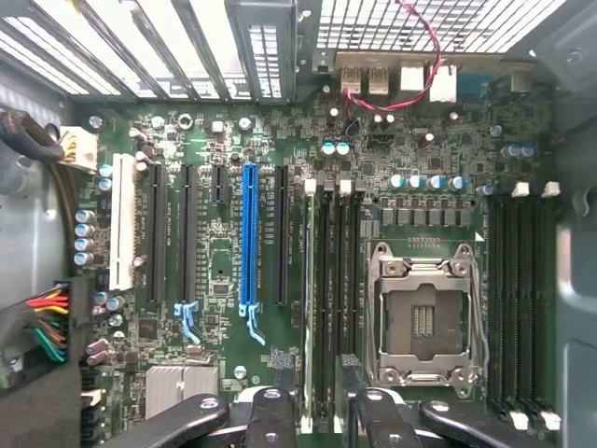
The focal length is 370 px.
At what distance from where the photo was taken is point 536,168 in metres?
0.25

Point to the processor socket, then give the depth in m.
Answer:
[425,312], 0.243 m

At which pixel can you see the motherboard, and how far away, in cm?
(224, 148), 24.7 cm

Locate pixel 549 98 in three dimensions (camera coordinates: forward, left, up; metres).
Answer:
(0.251, -0.174, 0.090)

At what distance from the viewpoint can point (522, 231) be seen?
0.805 ft

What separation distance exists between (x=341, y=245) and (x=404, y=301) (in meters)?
0.06

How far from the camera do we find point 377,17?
0.592 ft

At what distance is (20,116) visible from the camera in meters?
0.19

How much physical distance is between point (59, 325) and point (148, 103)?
0.15m

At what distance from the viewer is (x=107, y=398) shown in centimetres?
24.0

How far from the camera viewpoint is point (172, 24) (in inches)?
6.16

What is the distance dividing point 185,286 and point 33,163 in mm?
111

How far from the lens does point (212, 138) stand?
24.7 centimetres

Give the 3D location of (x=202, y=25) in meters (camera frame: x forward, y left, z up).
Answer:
(0.157, 0.041, 0.087)

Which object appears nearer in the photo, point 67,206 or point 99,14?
point 99,14

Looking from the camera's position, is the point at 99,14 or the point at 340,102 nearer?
the point at 99,14

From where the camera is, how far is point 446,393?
244 mm

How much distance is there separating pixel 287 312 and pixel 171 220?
9.9cm
